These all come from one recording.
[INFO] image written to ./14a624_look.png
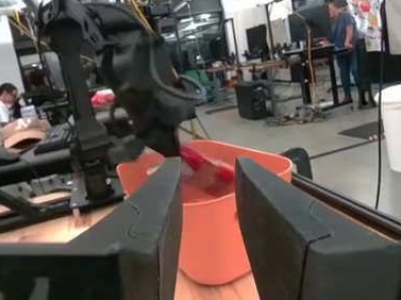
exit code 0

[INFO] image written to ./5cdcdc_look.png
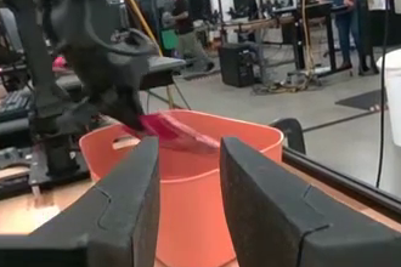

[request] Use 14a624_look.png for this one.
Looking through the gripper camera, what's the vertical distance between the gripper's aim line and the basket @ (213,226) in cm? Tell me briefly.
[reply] Target offset 21.0 cm down.
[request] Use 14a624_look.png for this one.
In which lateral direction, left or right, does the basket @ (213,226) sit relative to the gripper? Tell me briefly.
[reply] The basket @ (213,226)? right.
